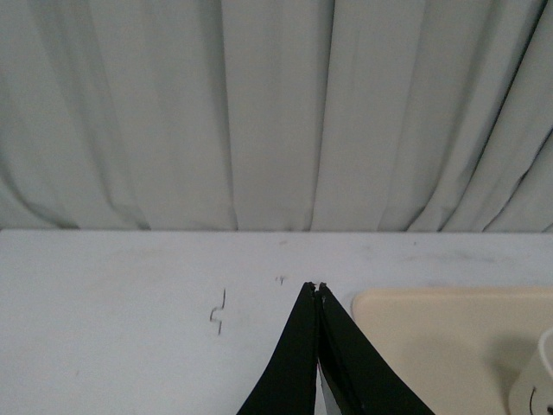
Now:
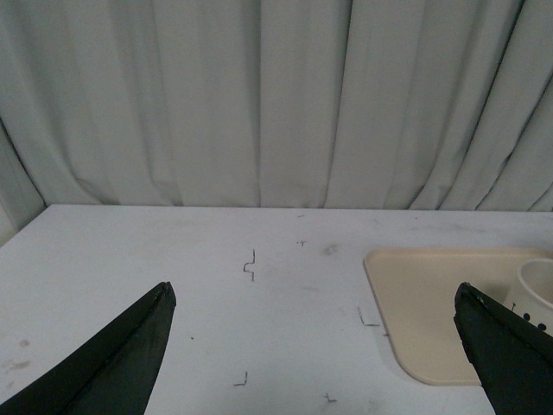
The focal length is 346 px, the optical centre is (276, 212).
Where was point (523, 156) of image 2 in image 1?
[541, 176]
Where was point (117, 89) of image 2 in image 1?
[54, 104]
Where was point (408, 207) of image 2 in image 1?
[406, 229]
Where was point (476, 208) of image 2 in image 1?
[484, 230]
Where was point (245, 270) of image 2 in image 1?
[212, 318]
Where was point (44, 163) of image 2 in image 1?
out of view
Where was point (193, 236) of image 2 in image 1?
[156, 271]
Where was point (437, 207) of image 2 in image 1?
[439, 229]
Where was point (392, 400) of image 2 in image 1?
out of view
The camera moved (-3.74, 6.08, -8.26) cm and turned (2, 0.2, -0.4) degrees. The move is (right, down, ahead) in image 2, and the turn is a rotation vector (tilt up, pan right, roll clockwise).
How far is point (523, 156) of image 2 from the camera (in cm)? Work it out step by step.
Match in image 1: (541, 176)
Lens distortion: small
With the camera's turn undone = (541, 176) rotated by (-2, -0.2, 0.4) degrees = (539, 190)
Shift in y = 190 − 156 = 34 px
Pixels from centre = 190 − 212 = -22 px
Depth = (focal length × move down − pixels from centre × move ahead) / shift = (346 × 6.08 − (-22) × (-8.26)) / 34 = (2103.68 − 181.72) / 34 = 1921.96 / 34 = 56.5 cm
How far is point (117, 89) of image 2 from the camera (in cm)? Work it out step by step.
Match in image 1: (54, 104)
Lens distortion: small
With the camera's turn undone = (54, 104) rotated by (-2, -0.2, 0.4) degrees = (55, 115)
Shift in x = 55 − 117 = -62 px
Pixels from centre = 55 − 276 = -221 px
Depth = (focal length × move right − pixels from centre × move ahead) / shift = (346 × (-3.74) − (-221) × (-8.26)) / (-62) = (-1294.04 − 1825.46) / (-62) = -3119.5 / (-62) = 50.3 cm
